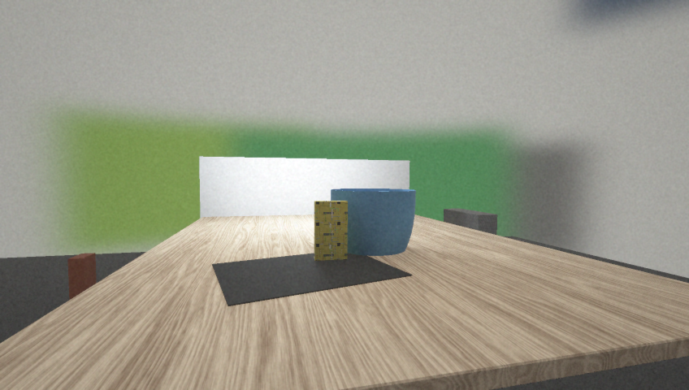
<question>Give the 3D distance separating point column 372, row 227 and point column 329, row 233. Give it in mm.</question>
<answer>116</answer>
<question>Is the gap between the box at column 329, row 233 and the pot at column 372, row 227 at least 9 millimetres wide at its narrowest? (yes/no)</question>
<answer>Yes</answer>
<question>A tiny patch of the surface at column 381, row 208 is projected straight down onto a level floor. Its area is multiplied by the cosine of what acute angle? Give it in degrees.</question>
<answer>88</answer>
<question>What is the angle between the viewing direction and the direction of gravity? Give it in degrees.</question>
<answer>87</answer>
